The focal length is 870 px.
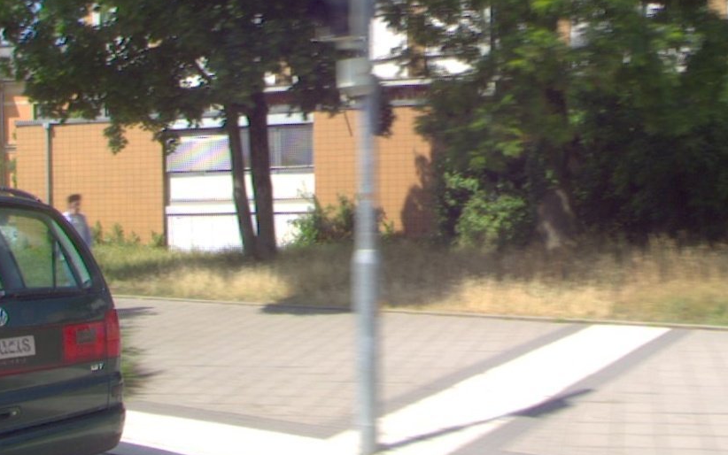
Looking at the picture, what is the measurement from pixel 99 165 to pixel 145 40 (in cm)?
1562

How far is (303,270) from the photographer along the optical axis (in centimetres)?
1593

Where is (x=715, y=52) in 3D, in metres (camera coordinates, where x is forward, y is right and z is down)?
(12.96, 5.37, -2.57)

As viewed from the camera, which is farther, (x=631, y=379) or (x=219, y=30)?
(x=219, y=30)

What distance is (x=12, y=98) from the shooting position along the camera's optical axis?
62.2 m

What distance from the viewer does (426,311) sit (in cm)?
1222

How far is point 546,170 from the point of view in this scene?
1748 cm

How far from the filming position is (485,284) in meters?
13.8

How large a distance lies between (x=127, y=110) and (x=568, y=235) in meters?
9.20

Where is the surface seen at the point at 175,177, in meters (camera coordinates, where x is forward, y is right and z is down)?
(31.56, -6.68, -1.72)

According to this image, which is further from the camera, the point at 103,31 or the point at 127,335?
the point at 103,31

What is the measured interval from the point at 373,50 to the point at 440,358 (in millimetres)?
4111

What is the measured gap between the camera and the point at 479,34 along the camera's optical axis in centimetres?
1251

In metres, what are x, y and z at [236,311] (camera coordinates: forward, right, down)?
(13.22, -1.90, 1.21)

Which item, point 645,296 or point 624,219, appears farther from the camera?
point 624,219

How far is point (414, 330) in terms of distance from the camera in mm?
10595

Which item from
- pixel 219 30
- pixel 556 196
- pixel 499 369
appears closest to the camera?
pixel 499 369

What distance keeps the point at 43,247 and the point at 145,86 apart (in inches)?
485

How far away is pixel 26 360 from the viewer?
396 centimetres

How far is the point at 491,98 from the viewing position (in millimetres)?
12588

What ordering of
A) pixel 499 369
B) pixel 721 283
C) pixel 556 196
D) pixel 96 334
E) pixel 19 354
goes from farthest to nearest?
pixel 556 196, pixel 721 283, pixel 499 369, pixel 96 334, pixel 19 354

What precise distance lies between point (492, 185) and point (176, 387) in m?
17.6

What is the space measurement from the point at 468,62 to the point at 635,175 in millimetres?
11560
